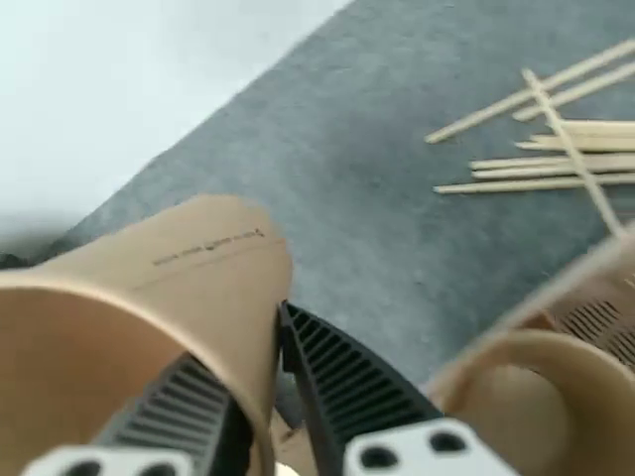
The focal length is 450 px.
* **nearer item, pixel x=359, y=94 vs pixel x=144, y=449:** pixel x=144, y=449
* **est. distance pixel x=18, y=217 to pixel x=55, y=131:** 11.4 cm
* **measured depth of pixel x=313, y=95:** 42.9 cm
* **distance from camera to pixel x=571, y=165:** 32.2 cm
